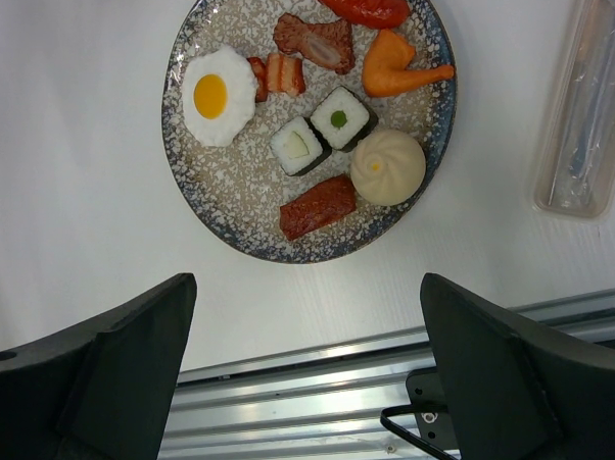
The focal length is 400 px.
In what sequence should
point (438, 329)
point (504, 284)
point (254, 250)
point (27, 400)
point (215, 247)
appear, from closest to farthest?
point (27, 400) → point (438, 329) → point (504, 284) → point (254, 250) → point (215, 247)

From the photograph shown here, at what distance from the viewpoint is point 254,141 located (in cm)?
37.5

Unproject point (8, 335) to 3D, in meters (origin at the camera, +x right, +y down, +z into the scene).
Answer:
(-0.408, 0.144, 0.543)

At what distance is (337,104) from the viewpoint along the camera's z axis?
0.322 metres

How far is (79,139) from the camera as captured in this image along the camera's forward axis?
0.463 m

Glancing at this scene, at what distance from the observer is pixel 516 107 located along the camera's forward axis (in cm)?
30.2

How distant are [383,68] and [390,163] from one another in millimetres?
78

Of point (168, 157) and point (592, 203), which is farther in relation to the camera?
point (168, 157)

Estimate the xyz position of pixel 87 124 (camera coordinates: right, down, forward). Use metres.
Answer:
(-0.252, -0.120, 0.457)

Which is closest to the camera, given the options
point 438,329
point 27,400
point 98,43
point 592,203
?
point 27,400

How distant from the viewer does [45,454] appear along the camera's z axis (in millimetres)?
69

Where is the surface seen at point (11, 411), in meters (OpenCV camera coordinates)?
(-0.045, 0.028, 0.060)

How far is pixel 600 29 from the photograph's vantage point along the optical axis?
27.3 centimetres

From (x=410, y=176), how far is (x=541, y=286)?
0.449ft

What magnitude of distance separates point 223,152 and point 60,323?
1.062ft

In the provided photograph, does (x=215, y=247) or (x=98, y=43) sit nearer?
(x=215, y=247)

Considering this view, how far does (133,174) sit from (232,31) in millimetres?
187

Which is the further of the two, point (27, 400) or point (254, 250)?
point (254, 250)

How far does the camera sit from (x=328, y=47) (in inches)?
13.11

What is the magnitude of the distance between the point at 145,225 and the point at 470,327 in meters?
0.404

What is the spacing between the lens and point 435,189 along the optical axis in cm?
32.9

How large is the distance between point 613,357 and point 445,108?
265mm

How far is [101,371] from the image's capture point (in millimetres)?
85
